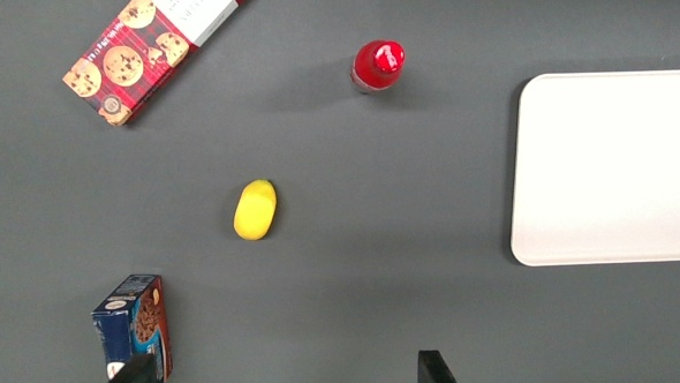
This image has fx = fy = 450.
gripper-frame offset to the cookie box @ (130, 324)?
208 millimetres left, 145 millimetres down, 349 millimetres forward
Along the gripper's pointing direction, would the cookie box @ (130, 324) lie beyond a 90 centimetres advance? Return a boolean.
False
